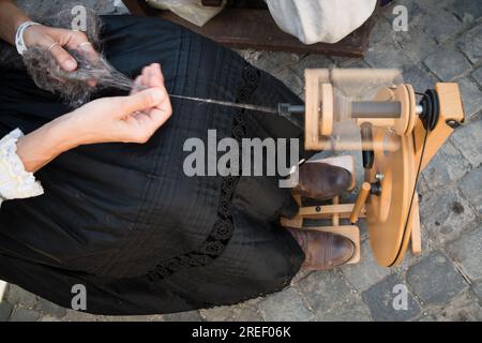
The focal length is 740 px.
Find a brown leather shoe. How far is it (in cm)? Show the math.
Pixel: (322, 249)
Edge pixels: (288, 229), (351, 256)
Span in pixels = √((351 − 288)² + (256 − 229)²) = 69 px
Physical span ≈ 20.8 cm
Distance from the camera = focal length × physical span / span in pixels = 740 × 20.8 / 69 = 223.1 cm
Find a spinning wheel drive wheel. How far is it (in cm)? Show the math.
Pixel: (392, 185)
Edge pixels: (386, 265), (403, 85)
Span in pixels = √((403 − 386)² + (265 − 85)²) = 181 px
Physical span ≈ 43.9 cm
Distance from the camera = focal length × physical span / span in pixels = 740 × 43.9 / 181 = 179.5 cm
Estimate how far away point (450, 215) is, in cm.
229.9
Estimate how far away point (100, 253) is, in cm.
170.7
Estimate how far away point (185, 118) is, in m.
1.70
